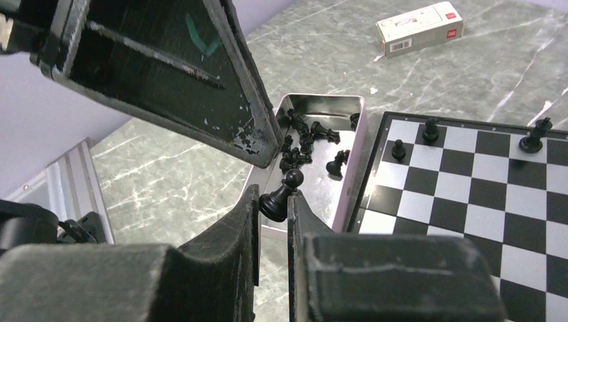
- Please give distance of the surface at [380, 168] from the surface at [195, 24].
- About 28.1 cm.
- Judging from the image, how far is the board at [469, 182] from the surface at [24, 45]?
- About 35.3 cm.
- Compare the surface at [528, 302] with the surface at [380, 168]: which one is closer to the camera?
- The surface at [528, 302].
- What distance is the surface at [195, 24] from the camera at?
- About 10.9 cm.
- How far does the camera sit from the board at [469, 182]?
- About 30.5 cm.
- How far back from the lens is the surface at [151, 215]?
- About 42.9 cm.
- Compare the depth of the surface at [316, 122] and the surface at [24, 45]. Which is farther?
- The surface at [316, 122].
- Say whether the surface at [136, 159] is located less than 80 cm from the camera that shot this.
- Yes.
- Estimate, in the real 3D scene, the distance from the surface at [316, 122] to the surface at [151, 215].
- About 27.8 cm.
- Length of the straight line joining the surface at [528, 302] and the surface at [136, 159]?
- About 55.2 cm.
